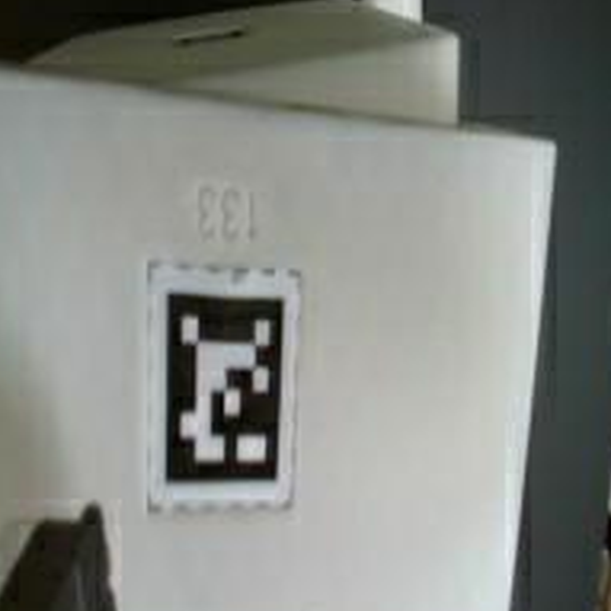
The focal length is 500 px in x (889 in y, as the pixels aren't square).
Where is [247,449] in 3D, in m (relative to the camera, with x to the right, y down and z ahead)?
(-0.011, 0.015, 0.095)

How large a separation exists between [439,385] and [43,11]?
204 mm

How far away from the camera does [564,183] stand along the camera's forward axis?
0.897 feet

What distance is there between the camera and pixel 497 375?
0.10 m

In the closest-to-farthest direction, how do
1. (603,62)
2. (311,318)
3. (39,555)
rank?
(39,555) < (311,318) < (603,62)

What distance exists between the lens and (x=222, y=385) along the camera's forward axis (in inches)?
3.65

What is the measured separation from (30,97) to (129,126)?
0.047 feet

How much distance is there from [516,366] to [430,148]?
0.03m

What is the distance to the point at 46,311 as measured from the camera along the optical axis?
0.09 metres

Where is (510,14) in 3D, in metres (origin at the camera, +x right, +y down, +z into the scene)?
(0.104, -0.083, 0.251)

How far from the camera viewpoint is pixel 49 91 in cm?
8.0

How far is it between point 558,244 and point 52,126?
270 millimetres

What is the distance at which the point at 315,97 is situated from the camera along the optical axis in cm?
11.3

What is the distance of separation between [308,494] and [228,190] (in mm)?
37

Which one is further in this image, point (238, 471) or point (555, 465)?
point (555, 465)

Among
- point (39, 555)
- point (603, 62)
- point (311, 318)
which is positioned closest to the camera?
point (39, 555)

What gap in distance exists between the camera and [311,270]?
92mm

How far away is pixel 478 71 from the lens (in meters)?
0.25

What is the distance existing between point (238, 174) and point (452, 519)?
6.1 cm

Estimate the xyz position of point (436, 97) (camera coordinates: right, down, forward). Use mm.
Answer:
(31, -28, 119)

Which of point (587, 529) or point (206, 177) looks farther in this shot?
point (587, 529)

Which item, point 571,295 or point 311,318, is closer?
point 311,318

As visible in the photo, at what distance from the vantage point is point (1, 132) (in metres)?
0.08
